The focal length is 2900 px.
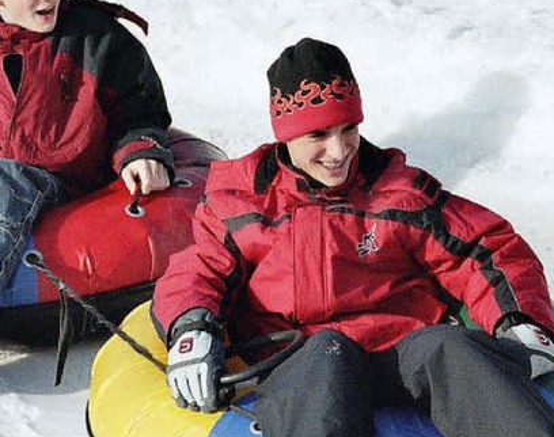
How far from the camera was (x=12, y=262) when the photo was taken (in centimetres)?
917

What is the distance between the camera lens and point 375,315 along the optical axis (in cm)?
765

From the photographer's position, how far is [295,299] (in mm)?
7697

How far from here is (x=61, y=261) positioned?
30.3 ft

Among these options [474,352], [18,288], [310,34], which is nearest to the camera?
[474,352]

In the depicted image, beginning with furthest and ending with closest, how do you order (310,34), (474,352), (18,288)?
(310,34), (18,288), (474,352)

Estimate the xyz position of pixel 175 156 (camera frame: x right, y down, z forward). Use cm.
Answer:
(-37, -23, 1061)

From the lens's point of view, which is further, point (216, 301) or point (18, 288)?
point (18, 288)

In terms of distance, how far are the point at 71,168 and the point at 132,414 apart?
2.57 m

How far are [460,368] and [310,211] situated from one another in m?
1.08

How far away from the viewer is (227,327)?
26.6 feet

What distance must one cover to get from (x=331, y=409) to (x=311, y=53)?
125 cm

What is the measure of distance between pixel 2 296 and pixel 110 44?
1.26 metres

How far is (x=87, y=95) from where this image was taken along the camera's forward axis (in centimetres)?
1000

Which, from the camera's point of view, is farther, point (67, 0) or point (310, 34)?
point (310, 34)

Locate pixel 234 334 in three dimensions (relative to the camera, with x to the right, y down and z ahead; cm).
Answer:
(-12, 33, 812)

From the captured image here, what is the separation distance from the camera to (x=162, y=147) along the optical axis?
9.96 m

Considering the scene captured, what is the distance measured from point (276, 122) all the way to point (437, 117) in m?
5.25

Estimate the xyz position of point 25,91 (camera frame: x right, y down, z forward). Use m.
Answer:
(-0.86, -0.43, 9.87)

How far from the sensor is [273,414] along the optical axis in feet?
22.8

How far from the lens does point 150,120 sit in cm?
1017

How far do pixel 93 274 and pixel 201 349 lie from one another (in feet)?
6.12

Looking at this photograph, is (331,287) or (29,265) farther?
(29,265)
